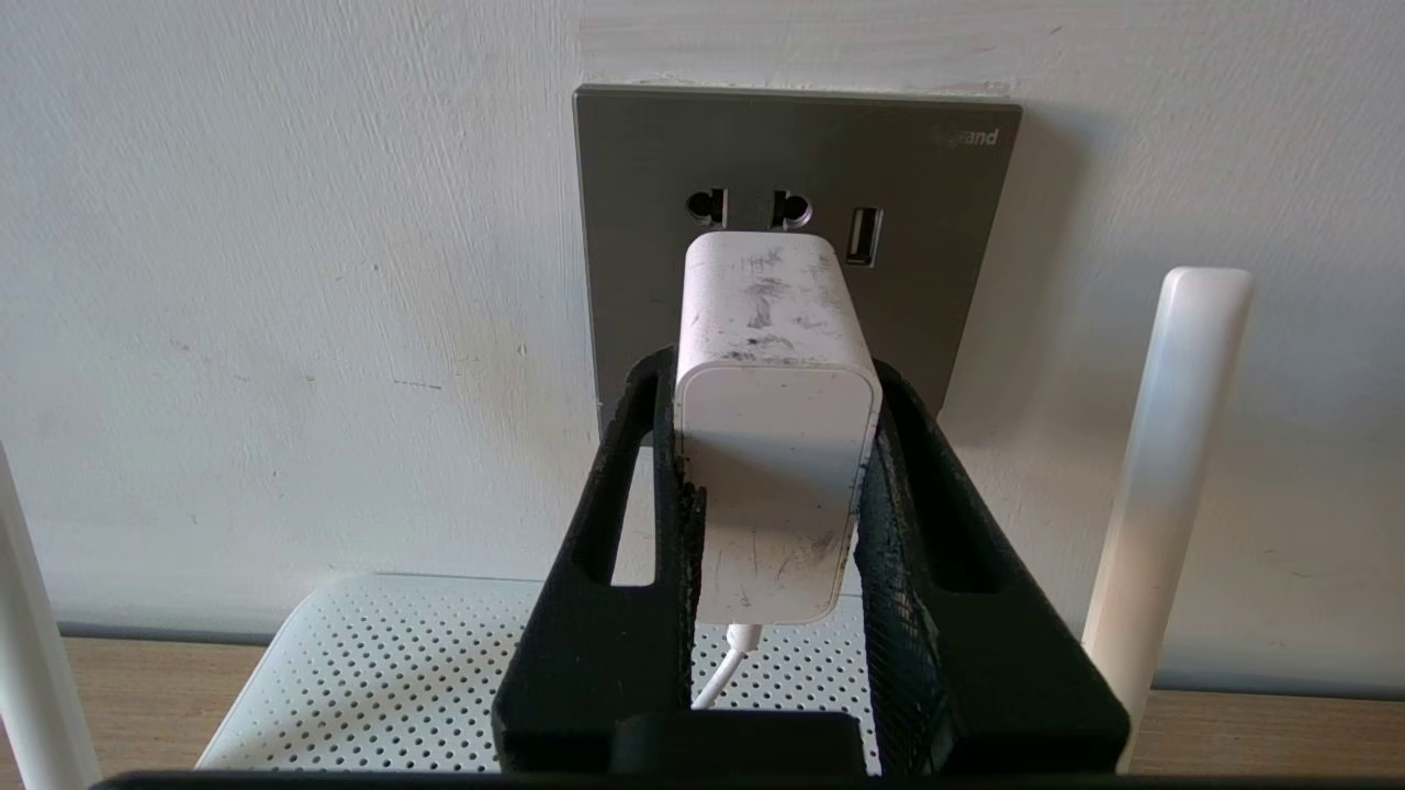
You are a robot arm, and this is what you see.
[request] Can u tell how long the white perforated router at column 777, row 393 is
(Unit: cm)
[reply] 7.1 centimetres
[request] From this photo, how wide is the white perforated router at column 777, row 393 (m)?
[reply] 0.029 metres
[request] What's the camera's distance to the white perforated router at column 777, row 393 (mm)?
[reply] 101 millimetres
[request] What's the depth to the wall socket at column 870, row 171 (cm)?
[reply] 15.3 centimetres
